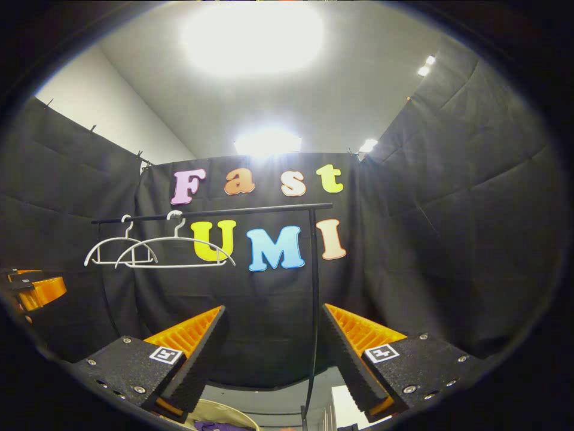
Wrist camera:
**Question:** Report the depth value at the spot at (425, 306). Answer in centimeters. Format: JSON
**Answer:** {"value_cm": 57.0}

**Question:** delta depth the spot at (344, 133) vs the spot at (321, 267)? Answer in centimeters. Format: JSON
**Answer:** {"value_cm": 172.5}

**Question:** Give the depth of the spot at (128, 275) relative to the camera. Answer in centimeters. Format: JSON
**Answer:** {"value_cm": 91.0}

